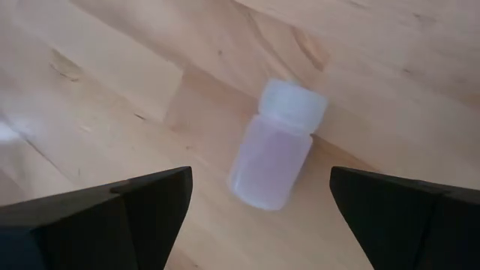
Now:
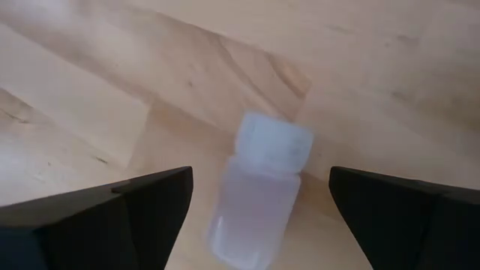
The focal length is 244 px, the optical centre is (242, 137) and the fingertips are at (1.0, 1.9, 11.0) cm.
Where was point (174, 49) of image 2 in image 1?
[207, 20]
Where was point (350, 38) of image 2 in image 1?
[369, 16]
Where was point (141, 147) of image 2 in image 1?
[175, 107]
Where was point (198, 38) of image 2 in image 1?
[230, 10]
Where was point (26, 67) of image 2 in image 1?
[75, 32]
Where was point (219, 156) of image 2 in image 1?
[243, 116]
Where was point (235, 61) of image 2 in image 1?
[261, 32]
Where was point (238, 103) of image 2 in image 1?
[261, 71]
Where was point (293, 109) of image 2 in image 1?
[311, 77]
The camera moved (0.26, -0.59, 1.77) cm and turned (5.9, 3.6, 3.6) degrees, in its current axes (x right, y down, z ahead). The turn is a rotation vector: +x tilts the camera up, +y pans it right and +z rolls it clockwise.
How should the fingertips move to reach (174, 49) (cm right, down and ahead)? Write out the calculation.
In image 1: (207, 20)
Lens distortion: small
With the camera's turn undone = (207, 20) rotated by (-5.9, -3.6, -3.6) degrees = (187, 51)
Shift in x = 187 - 174 = 13 px
Pixels from centre = 187 - 242 = -55 px
Depth = (focal length * move right - pixels from centre * move ahead) / shift = (244 * 0.26 - (-55) * 1.77) / 13 = (63.44 - (-97.35)) / 13 = 160.79 / 13 = 12.4 cm
Right of the camera = (x - centre x) * depth / focal length = (174 - 242) * 12.4 / 244 = -3.5 cm
Down from the camera = (y - centre y) * depth / focal length = (49 - 137) * 12.4 / 244 = -4.5 cm
From the fingertips = (right, down, depth) - fingertips = (-3.5, -4.5, 12.4) - (1.0, 1.9, 11.0) = (-4.5, -6.4, 1.4) cm
Between the fingers? no
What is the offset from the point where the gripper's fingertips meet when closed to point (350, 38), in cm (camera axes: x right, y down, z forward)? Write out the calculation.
In image 1: (369, 16)
Lens distortion: small
With the camera's turn undone = (369, 16) rotated by (-5.9, -3.6, -3.6) degrees = (339, 42)
Shift in x = 339 - 350 = -11 px
Pixels from centre = 339 - 242 = 97 px
Depth = (focal length * move right - pixels from centre * move ahead) / shift = (244 * 0.26 - 97 * 1.77) / (-11) = (63.44 - 171.69) / (-11) = -108.25 / (-11) = 9.8 cm
Right of the camera = (x - centre x) * depth / focal length = (350 - 242) * 9.8 / 244 = 4.3 cm
Down from the camera = (y - centre y) * depth / focal length = (38 - 137) * 9.8 / 244 = -4.0 cm
From the fingertips = (right, down, depth) - fingertips = (4.3, -4.0, 9.8) - (1.0, 1.9, 11.0) = (3.3, -5.9, -1.2) cm
Between the fingers? no
